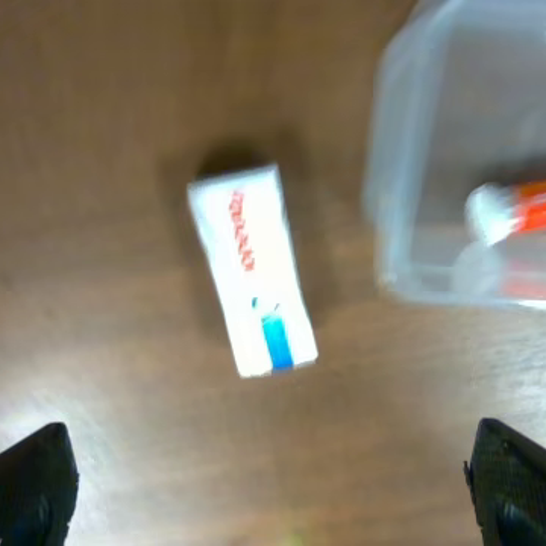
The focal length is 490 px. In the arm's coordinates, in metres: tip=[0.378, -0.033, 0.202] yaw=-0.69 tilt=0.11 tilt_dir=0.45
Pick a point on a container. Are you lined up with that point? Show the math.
Container: at (516, 78)
Spot straight below the gripper: (262, 219)
Error right in the image: about 0.143 m
Error up in the image: about 0.072 m
Image right, in the arm's axes = (cos(yaw), sin(yaw)) = (cos(-0.69), sin(-0.69)) = (0.771, -0.637)
Image up, in the arm's axes = (-sin(yaw), cos(yaw)) = (0.637, 0.771)
Move = error right * image right + error up * image up = 0.143 * (0.771, -0.637) + 0.072 * (0.637, 0.771) = (0.156, -0.036) m
Target = tip + move = (0.378, -0.033) + (0.156, -0.036) = (0.534, -0.069) m
Length of the move = sqrt(0.156^2 + (-0.036)^2) = 0.160 m
Lined up (within 0.02 m)? 0.160 >= 0.02, so no
